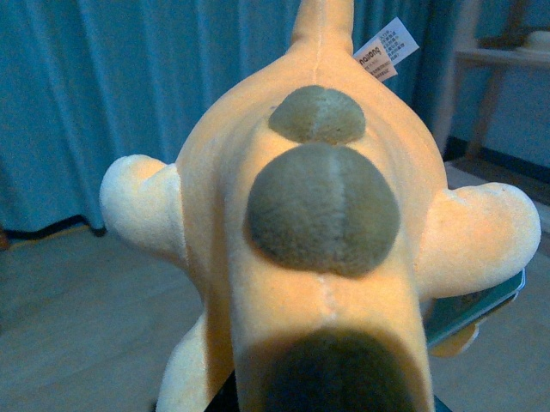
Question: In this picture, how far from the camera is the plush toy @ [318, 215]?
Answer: About 55 millimetres from the camera.

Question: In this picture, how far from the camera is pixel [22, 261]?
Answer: About 915 millimetres from the camera.

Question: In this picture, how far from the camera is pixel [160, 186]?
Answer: About 126 millimetres from the camera.

